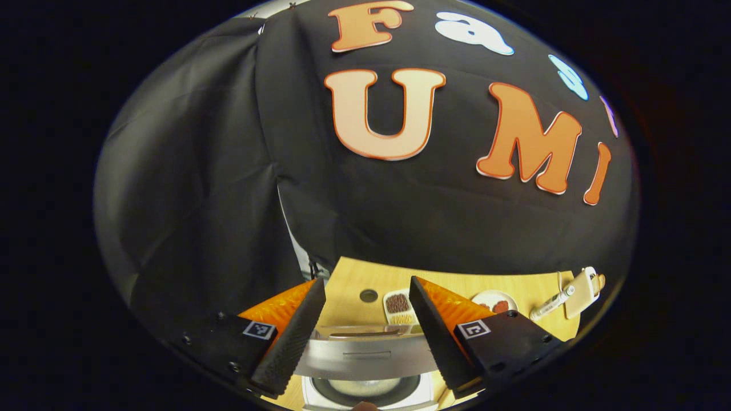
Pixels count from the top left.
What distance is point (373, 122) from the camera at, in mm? 425 millimeters
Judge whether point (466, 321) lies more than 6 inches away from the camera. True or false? false
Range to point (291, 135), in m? 0.522 meters
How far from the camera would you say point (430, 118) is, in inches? 14.7 inches
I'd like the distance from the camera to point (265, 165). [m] 0.600 meters
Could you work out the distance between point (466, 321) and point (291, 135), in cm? 64.2 centimeters
